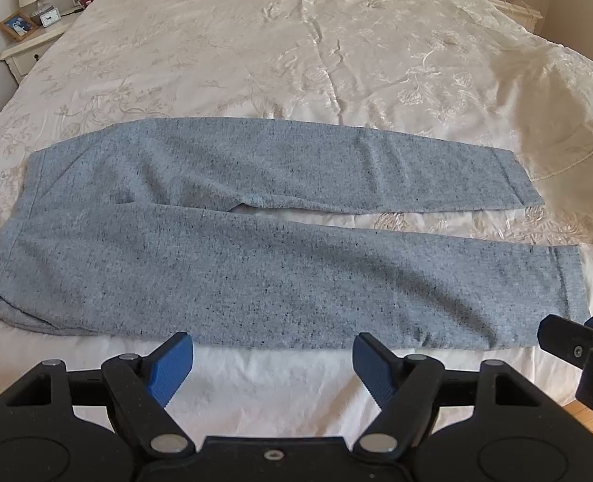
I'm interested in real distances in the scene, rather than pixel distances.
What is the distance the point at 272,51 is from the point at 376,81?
24.1 cm

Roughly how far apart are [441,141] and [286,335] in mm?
401

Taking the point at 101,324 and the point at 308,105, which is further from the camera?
the point at 308,105

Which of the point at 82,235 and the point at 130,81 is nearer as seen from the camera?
the point at 82,235

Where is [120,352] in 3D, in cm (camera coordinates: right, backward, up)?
(-18.2, -31.4, -11.6)

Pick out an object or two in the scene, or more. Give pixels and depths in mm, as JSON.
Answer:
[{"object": "cream embroidered bedspread", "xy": [319, 56], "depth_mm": 661}]

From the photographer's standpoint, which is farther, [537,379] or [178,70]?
[178,70]

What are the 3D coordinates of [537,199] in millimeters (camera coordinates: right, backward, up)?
(376, -444, 69)

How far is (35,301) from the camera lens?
33.1 cm

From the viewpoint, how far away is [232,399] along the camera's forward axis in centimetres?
31.2

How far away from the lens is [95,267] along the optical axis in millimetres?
368

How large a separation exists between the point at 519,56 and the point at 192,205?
2.749 feet

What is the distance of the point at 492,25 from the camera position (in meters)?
0.800

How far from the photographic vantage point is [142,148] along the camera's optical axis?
1.582ft

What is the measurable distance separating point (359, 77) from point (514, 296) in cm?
47.7

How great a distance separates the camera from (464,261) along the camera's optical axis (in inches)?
15.18

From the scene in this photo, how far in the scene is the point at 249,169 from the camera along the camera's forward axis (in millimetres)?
465

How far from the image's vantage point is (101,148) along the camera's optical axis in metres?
0.475
